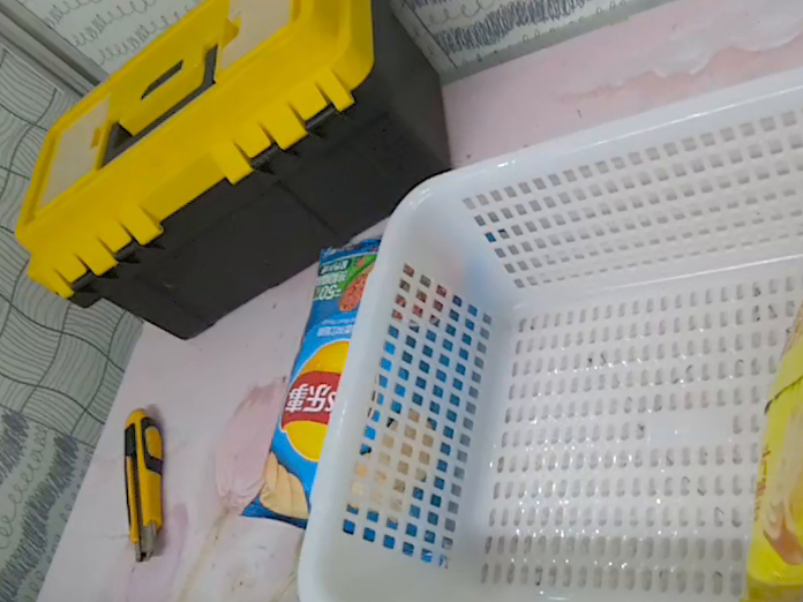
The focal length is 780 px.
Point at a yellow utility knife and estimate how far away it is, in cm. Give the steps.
Location: (144, 439)
Endpoints: (143, 409), (143, 559)
Apparent size = 559 - 409 = 150 px
Physical size ≈ 13.8 cm
Distance from the camera = focal length · physical size / apparent size = 780 · 13.8 / 150 = 71.8 cm
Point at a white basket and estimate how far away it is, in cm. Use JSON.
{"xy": [591, 277], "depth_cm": 52.3}
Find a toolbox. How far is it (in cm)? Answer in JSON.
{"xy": [260, 137], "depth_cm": 57.5}
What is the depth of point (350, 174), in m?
0.631
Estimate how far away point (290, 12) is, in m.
0.567
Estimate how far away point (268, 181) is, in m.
0.605
